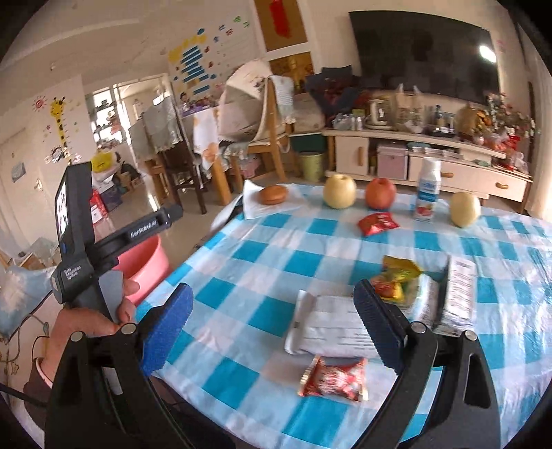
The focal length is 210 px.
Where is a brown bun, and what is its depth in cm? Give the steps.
Location: (273, 194)
Endpoints: (256, 198), (288, 192)
Size in the image = sqrt((288 - 256)^2 + (198 - 192)^2) = 33 px
True size: about 8.5 cm
Distance from the camera = focal length * true size / size in the image = 210 * 8.5 / 33 = 54.1 cm
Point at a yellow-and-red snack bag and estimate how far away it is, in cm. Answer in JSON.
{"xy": [397, 276], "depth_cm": 23.8}
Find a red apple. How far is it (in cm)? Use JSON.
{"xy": [380, 193], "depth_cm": 41.3}
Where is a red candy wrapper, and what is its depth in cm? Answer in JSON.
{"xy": [333, 378], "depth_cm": 16.1}
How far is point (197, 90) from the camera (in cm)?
202.7
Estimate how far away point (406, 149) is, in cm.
113.2
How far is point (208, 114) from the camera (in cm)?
126.6
